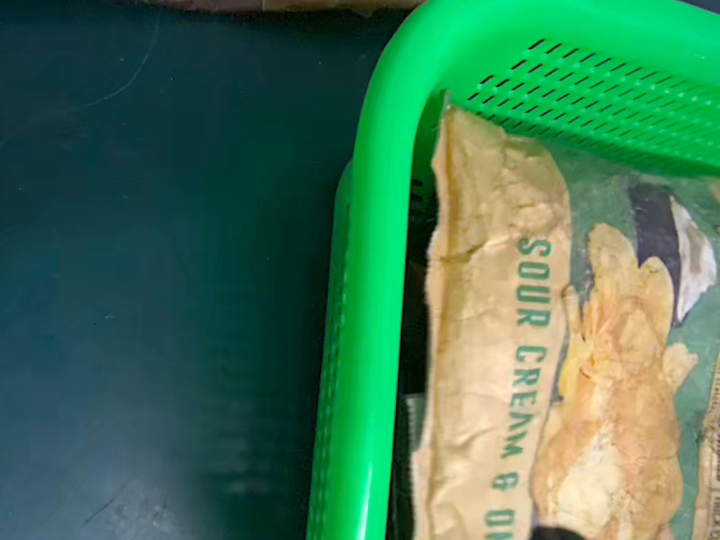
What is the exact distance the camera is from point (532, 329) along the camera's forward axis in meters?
0.219

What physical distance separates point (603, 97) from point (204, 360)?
182 millimetres

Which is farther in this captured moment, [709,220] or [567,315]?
[709,220]

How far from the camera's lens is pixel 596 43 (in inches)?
8.30

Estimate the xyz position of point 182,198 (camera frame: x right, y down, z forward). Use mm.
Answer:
(-73, -27, 228)

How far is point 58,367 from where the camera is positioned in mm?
206

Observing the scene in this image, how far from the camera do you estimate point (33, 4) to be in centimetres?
19.9

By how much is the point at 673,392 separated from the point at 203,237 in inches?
7.57

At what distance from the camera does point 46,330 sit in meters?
0.204

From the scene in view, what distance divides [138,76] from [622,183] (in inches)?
7.52

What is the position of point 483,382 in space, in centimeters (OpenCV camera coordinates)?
(3.8, 3.4, 20.9)

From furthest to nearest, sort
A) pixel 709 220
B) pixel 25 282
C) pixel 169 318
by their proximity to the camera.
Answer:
pixel 709 220
pixel 169 318
pixel 25 282

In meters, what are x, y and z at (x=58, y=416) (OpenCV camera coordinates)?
(-0.113, 0.051, 0.206)

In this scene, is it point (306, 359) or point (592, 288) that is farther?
point (306, 359)

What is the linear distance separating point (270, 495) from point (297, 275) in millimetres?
86

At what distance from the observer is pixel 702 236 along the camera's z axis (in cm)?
26.4

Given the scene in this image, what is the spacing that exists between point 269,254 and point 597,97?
0.140 metres

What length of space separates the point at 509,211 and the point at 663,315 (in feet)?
0.264

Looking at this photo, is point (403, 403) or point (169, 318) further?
point (169, 318)

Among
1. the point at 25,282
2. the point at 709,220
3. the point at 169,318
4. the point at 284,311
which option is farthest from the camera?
the point at 709,220

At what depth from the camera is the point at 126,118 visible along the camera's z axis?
217 mm

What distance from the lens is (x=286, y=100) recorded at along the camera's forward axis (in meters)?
0.249

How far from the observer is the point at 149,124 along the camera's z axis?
221 mm
